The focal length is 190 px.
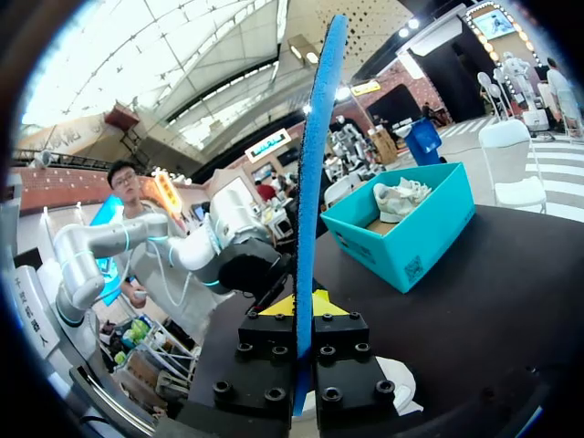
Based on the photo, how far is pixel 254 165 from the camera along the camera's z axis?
6.707 metres

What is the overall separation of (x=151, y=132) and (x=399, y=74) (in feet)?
26.433

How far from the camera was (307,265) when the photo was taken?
0.230ft

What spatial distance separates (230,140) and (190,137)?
1594 millimetres

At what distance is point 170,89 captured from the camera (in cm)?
327.3

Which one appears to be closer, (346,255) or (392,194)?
(392,194)

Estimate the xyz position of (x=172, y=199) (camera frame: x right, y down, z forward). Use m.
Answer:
(-3.462, -0.659, 4.158)

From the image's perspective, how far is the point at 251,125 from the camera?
20.945 ft

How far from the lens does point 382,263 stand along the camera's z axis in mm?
351

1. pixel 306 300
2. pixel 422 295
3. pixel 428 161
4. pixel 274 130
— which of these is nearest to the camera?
pixel 306 300

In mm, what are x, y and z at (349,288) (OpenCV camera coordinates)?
(112, 160, 450)

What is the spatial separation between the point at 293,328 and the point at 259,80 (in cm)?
718.3

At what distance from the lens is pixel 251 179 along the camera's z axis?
6708mm

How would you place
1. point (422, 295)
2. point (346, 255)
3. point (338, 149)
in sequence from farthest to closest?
point (338, 149), point (346, 255), point (422, 295)

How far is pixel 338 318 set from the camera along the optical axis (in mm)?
82

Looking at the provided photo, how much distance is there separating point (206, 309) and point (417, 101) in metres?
7.335

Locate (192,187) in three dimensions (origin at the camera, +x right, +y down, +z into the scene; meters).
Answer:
(-4.198, -1.388, 6.254)

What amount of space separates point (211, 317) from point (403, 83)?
24.342 ft

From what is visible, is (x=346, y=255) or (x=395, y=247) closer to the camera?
(x=395, y=247)

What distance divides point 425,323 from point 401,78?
23.798ft

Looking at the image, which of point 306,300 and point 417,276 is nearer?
point 306,300

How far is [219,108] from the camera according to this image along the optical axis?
5235 mm

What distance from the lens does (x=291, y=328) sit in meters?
0.073
